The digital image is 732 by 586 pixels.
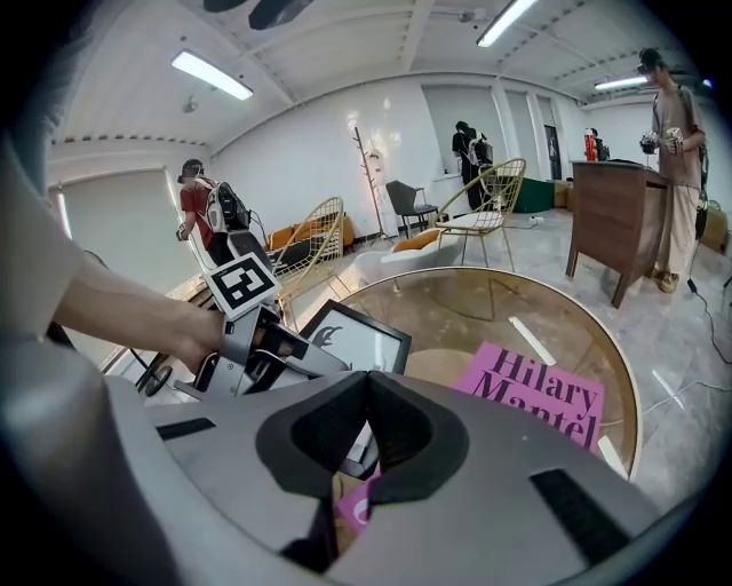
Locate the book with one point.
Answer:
[539, 388]

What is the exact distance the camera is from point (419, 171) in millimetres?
2555

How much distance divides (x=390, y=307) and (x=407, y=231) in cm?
201.5

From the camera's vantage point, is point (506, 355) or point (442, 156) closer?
point (506, 355)

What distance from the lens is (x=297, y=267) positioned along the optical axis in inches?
108.25

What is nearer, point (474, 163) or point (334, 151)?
point (474, 163)

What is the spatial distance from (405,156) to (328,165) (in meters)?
1.314

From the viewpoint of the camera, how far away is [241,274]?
0.529 feet

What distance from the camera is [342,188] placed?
2783mm

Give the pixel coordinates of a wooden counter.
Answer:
[618,224]

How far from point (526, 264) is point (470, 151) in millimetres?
1797

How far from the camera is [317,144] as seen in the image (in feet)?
8.011

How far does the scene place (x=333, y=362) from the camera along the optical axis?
170mm

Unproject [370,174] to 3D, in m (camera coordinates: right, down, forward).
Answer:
(0.040, -1.740, 2.446)

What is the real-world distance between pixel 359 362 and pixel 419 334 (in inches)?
13.73

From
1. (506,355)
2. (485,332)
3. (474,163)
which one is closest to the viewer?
(506,355)

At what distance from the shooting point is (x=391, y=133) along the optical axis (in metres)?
2.308

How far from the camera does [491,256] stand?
1.334m

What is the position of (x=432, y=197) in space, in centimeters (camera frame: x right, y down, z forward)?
(112.0, -150.5, 267.3)
